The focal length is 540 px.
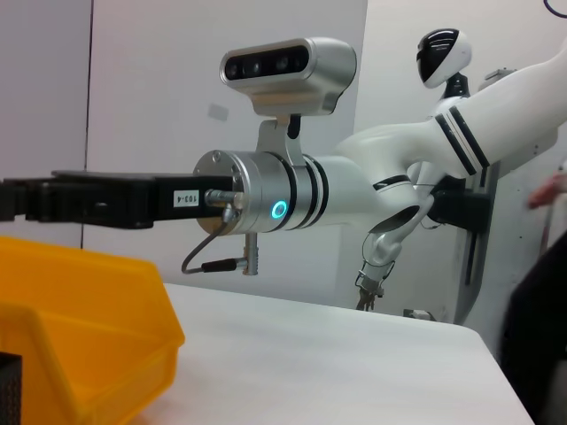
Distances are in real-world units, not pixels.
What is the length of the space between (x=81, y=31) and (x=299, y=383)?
607mm

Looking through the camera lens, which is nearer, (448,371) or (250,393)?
(250,393)

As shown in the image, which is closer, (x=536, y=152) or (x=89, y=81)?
(x=89, y=81)

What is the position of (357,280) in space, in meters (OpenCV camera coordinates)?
(0.311, 0.256, 2.108)

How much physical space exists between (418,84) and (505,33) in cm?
42.2

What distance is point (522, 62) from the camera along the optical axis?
2.40 m

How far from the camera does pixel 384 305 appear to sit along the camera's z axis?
102.51 inches

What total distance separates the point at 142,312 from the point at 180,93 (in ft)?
1.46

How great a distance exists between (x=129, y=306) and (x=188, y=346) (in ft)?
0.48

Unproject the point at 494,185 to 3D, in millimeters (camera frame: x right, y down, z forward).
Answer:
(763, -103, 1913)

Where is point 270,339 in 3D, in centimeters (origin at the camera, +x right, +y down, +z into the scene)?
(-0.8, 14.6, 62.9)

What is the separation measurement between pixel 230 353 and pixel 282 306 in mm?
182

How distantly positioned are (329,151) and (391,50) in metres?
1.84

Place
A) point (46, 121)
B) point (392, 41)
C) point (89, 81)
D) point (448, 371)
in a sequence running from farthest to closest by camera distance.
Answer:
point (392, 41) → point (89, 81) → point (46, 121) → point (448, 371)

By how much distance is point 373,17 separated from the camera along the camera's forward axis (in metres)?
2.46

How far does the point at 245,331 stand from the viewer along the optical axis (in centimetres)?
64.7

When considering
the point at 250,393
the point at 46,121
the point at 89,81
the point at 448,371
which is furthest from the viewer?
the point at 89,81

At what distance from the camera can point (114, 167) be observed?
84.9cm

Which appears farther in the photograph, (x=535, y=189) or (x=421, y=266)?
(x=421, y=266)

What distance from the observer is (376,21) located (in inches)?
96.85

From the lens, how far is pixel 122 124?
83.6 cm

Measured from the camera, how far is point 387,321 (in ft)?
2.42

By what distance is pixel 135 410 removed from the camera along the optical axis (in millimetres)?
386
